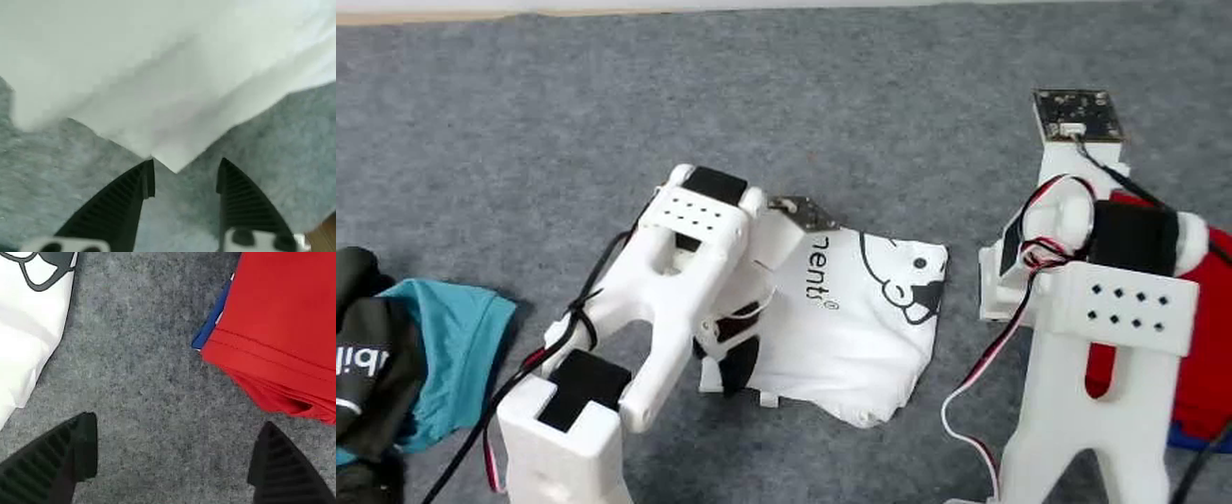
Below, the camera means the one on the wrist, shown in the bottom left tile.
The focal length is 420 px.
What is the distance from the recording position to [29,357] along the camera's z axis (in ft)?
0.78

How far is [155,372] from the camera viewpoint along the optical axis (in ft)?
0.82

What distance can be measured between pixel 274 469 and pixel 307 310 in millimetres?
121

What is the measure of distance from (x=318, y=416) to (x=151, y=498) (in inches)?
4.43

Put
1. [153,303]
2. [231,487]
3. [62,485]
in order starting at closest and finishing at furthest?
[62,485] < [153,303] < [231,487]

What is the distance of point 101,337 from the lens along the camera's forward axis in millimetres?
242

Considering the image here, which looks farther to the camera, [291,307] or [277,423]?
[277,423]

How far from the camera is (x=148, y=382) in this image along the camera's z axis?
0.25m

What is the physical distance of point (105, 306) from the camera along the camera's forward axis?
23.7 cm

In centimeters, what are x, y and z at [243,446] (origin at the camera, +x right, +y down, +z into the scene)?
(4.6, 4.2, 27.0)

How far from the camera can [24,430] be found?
0.25 metres

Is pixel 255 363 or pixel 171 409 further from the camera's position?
pixel 171 409

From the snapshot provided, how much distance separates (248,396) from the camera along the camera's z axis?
26.1 cm

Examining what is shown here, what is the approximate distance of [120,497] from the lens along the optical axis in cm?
27.1

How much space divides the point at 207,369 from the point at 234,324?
4.8 centimetres

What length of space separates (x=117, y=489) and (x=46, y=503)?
0.594 ft

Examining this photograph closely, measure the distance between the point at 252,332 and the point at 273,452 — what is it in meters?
0.10

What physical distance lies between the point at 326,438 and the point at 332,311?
0.10 metres

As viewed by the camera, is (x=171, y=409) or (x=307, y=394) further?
(x=171, y=409)

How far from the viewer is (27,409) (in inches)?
9.81

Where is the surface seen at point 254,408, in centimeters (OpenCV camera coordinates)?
(5.2, 1.9, 26.4)

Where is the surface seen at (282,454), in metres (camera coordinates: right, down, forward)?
(0.030, 0.020, 0.115)

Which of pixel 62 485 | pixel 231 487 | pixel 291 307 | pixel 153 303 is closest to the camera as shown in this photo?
pixel 62 485
